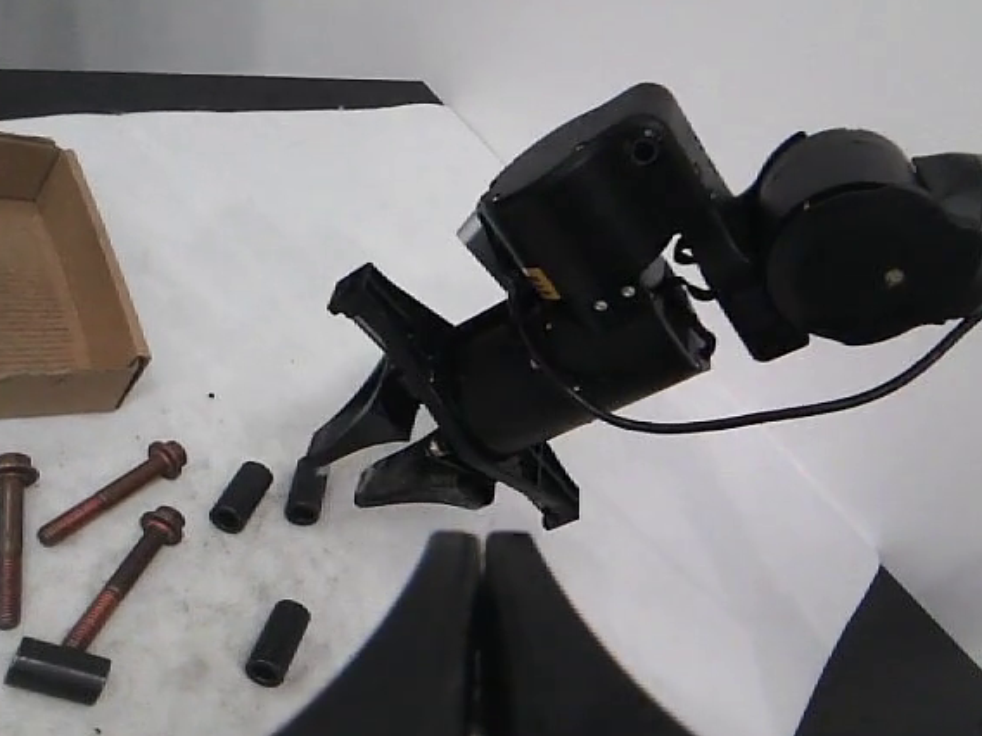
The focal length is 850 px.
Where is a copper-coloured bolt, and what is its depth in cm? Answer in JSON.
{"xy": [163, 526], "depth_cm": 38.4}
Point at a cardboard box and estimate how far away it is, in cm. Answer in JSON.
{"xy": [35, 332], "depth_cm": 42.9}
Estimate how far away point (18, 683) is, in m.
0.32
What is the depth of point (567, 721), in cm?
7.2
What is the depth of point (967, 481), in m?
0.69
